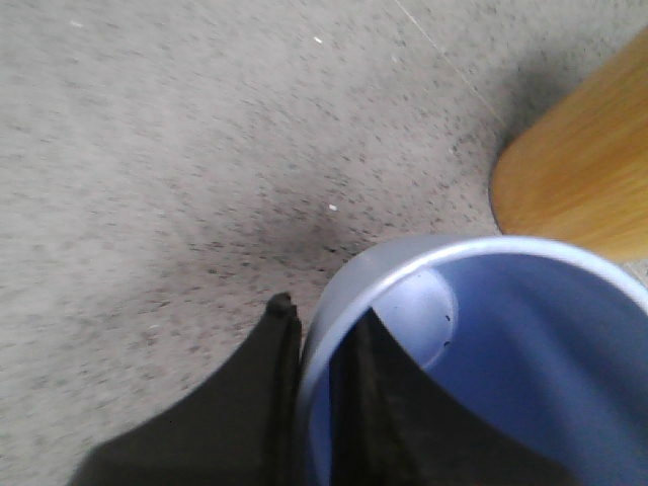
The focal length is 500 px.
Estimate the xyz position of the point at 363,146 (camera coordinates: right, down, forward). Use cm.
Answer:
(2.1, -4.0, 26.6)

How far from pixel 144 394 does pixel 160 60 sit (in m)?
0.17

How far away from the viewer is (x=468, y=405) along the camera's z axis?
16.5cm

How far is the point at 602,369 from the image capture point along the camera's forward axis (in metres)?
0.12

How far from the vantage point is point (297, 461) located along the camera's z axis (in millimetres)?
92

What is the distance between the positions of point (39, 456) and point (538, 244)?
234 mm

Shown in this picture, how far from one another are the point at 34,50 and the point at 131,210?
0.345 ft

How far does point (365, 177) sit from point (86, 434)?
0.590 ft

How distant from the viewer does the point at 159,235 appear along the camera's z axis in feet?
0.82

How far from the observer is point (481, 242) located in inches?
3.94

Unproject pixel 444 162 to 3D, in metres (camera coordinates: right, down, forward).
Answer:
(0.064, -0.031, 0.266)

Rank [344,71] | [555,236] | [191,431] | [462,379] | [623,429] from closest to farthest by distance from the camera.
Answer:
[191,431] < [623,429] < [462,379] < [555,236] < [344,71]

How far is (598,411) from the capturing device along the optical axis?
12.4 cm

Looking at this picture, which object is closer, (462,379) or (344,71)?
(462,379)

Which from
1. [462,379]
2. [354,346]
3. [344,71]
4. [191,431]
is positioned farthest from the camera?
[344,71]

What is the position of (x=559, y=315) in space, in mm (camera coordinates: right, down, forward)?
(63, 25, 134)

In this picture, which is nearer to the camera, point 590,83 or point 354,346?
point 354,346

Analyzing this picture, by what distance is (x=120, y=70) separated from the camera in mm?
269

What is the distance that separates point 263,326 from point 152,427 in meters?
0.04

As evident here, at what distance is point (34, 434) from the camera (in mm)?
227

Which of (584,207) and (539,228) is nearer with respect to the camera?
(584,207)

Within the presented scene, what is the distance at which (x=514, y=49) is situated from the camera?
0.937 ft

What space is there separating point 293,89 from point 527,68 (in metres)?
0.13
